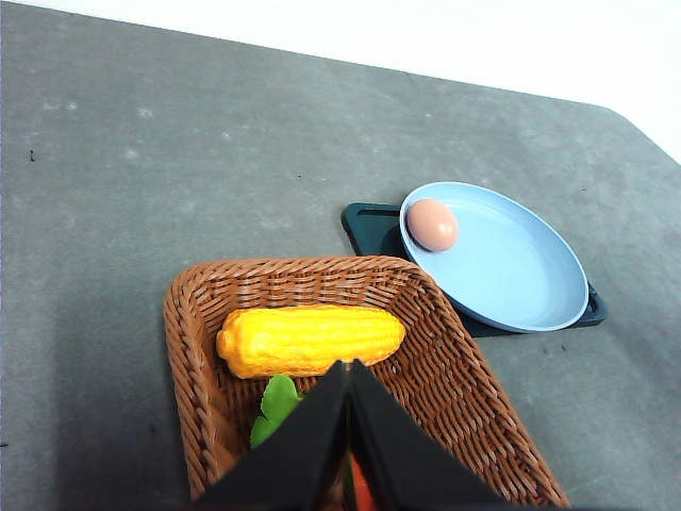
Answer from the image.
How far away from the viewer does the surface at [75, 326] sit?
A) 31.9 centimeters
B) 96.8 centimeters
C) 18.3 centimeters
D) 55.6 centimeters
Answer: A) 31.9 centimeters
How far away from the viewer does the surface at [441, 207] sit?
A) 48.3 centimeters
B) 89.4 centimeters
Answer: A) 48.3 centimeters
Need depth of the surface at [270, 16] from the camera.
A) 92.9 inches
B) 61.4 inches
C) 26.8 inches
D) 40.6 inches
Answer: C) 26.8 inches
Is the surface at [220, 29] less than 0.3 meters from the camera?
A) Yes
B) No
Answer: B) No
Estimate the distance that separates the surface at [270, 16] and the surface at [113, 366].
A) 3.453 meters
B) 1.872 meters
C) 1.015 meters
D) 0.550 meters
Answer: D) 0.550 meters
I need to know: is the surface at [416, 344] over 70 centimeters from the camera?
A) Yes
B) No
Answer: B) No
